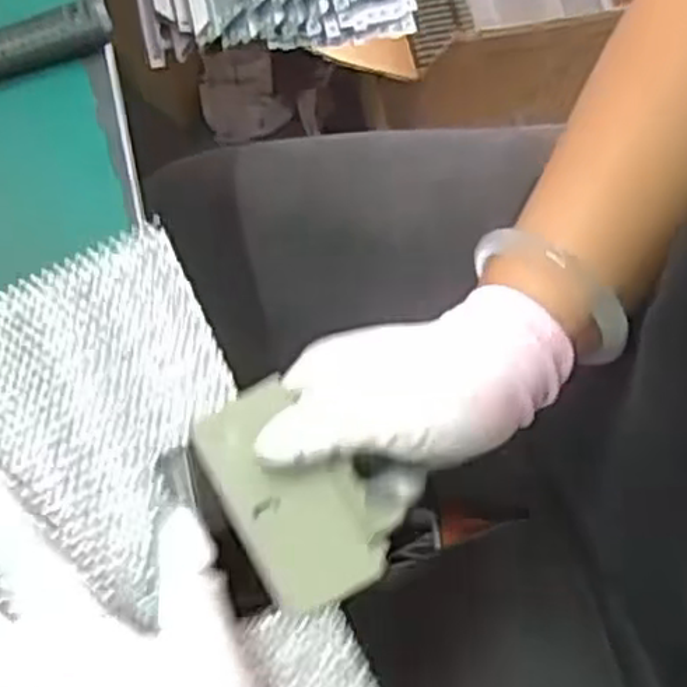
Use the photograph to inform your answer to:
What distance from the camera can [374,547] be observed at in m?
0.34

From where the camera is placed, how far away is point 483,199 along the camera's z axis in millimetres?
545

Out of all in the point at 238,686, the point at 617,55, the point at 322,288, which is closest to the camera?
the point at 238,686

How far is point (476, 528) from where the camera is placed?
1.962 ft

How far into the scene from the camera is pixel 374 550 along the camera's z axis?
0.34 metres

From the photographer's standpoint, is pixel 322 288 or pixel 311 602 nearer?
pixel 311 602

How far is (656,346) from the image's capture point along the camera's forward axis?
12.48 inches

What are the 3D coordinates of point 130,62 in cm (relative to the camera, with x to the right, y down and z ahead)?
(-26.6, -34.9, 116.2)

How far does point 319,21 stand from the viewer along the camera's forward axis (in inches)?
24.80

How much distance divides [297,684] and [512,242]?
198mm

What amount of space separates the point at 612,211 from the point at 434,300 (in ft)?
0.49

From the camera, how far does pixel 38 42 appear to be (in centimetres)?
40.4

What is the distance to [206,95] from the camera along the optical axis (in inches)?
47.08

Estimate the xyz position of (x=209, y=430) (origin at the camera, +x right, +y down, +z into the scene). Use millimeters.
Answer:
(-52, 34, 353)

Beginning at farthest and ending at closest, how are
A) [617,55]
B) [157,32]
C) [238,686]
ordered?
[157,32] → [617,55] → [238,686]

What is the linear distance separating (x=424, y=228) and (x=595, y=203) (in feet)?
0.48

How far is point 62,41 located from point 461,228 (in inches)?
9.57

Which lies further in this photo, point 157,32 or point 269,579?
point 157,32

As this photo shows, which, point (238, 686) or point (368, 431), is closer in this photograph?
point (238, 686)

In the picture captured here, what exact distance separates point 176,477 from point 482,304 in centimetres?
14.5

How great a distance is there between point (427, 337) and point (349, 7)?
33.9cm

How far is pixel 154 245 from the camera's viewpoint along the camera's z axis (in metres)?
0.37

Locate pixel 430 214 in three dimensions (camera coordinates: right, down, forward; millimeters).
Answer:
(51, -75, 549)
